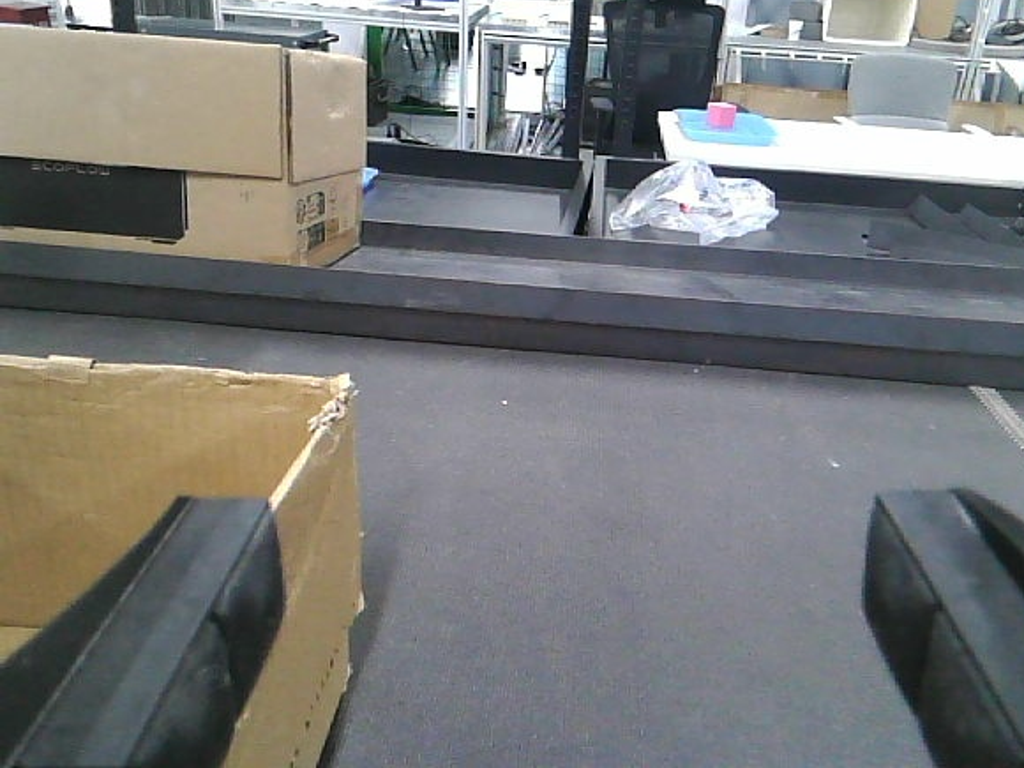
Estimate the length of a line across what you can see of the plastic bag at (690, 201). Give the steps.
True span ≈ 27.0 cm
Opposite edges: (633, 192), (776, 215)
Apparent span = sqrt((776 - 633)^2 + (215 - 192)^2) = 145 px
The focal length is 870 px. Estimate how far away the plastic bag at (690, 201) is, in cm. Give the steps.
Distance = focal length * true span / apparent span = 870 * 27.0 / 145 = 162.0 cm
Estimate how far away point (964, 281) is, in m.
1.182
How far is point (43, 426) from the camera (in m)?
0.480
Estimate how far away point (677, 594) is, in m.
0.610
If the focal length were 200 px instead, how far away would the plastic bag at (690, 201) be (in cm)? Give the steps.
Distance = focal length * true span / apparent span = 200 * 27.0 / 145 = 37.2 cm
